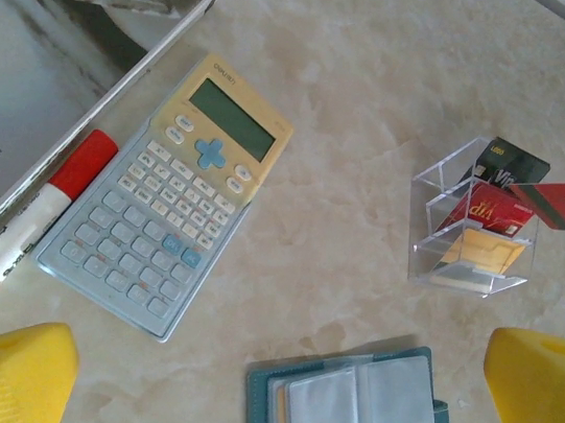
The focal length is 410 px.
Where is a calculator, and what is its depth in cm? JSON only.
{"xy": [141, 239], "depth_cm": 21.8}
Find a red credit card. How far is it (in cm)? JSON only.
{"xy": [563, 204], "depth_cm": 29.3}
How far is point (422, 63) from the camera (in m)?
0.404
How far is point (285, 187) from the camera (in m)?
0.294
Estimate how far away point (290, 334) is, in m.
0.276
